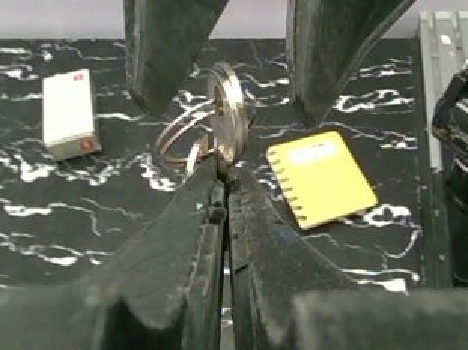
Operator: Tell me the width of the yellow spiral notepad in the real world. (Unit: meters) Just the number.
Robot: 0.080
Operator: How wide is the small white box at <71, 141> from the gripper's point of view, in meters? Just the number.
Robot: 0.060
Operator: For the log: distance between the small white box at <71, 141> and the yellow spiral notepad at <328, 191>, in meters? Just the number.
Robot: 0.284
